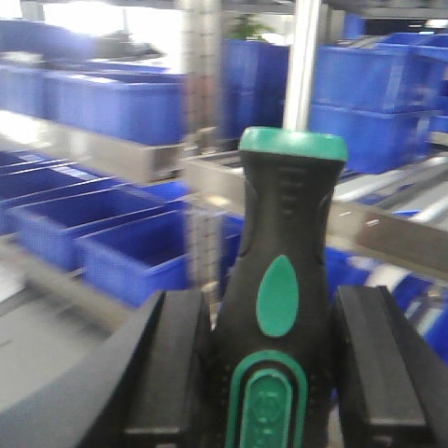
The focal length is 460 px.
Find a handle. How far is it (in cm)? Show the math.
Pixel: (272, 383)
Edge pixels: (227, 286), (326, 292)
Span in the image = √((326 − 227)² + (292 − 286)²) = 99 px
Physical span ≈ 2.3 cm
Distance = focal length × physical span / span in the image = 460 × 2.3 / 99 = 10.7 cm
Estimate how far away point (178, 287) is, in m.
1.44
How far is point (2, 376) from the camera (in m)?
1.62
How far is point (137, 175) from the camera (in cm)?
115.2
